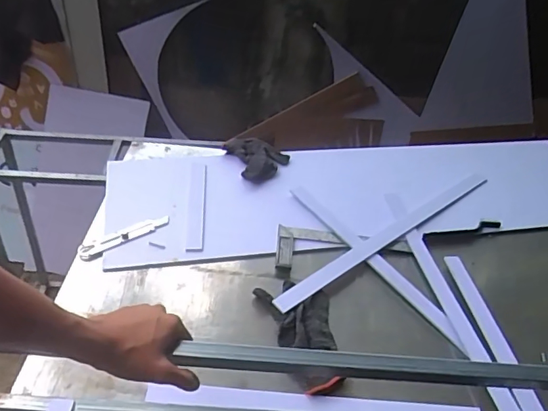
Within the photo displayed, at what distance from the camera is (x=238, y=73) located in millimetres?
1643

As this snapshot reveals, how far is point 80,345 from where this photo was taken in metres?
0.43

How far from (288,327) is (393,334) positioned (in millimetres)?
156

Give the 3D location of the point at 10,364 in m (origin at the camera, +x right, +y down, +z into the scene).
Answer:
(-0.320, 0.192, 0.593)

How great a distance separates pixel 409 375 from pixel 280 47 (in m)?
1.20

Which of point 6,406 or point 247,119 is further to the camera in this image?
point 247,119

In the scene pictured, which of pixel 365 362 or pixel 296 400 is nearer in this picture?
pixel 365 362

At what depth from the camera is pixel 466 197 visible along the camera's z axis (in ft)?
3.10

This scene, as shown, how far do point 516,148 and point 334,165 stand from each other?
15.96 inches

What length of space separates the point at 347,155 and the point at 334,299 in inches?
15.09

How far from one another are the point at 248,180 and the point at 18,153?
69.4 centimetres

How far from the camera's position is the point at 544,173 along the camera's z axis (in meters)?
0.98

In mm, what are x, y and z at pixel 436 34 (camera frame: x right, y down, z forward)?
(465, -489, 1399)

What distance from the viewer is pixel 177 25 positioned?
146.5 cm

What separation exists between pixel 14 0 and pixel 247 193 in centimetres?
102.5

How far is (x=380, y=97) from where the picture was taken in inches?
62.38

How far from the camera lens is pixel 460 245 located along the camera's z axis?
86.8cm

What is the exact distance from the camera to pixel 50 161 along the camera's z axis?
4.247 feet

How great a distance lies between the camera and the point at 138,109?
164.2cm

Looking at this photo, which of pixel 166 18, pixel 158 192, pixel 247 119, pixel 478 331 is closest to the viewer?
pixel 478 331

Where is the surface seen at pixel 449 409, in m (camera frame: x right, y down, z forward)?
(0.230, 0.268, 0.642)

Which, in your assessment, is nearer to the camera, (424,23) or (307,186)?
(307,186)

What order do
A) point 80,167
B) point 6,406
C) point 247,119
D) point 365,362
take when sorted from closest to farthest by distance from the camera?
point 365,362
point 6,406
point 80,167
point 247,119
